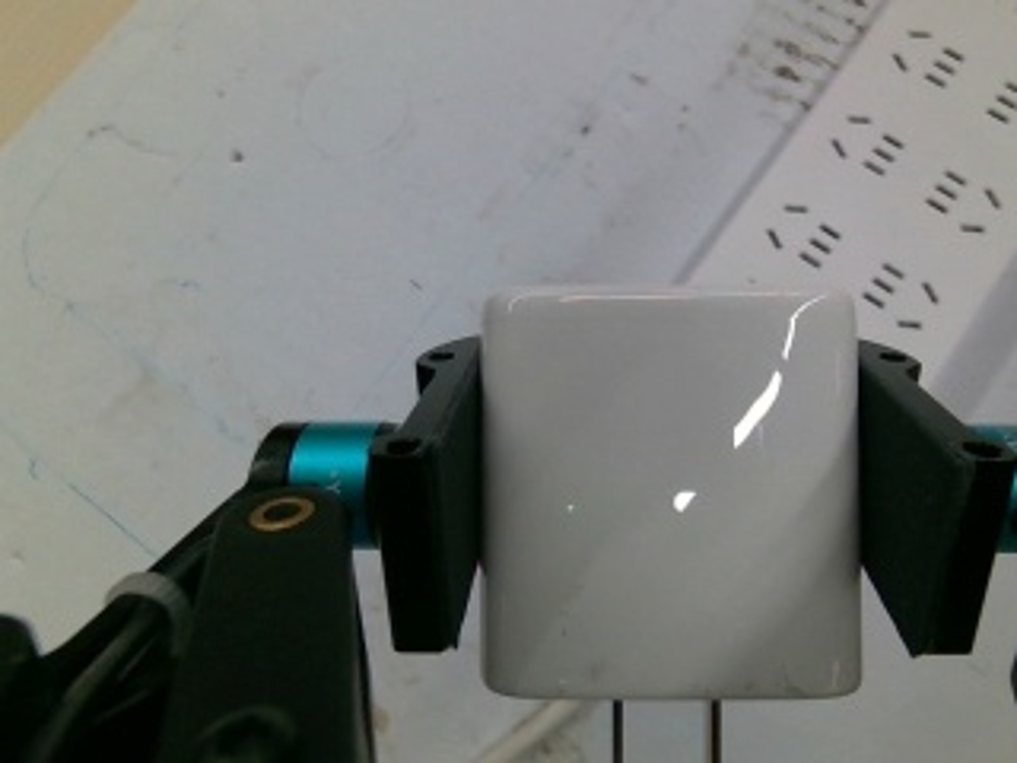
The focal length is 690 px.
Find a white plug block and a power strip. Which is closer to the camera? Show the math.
White plug block: at (675, 503), depth ≈ 8.9 cm
Power strip: at (897, 198), depth ≈ 24.1 cm
Comparison: 8.9 < 24.1
Closer to the camera: white plug block
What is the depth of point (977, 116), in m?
0.245
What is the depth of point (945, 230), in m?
0.237
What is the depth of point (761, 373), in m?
0.090
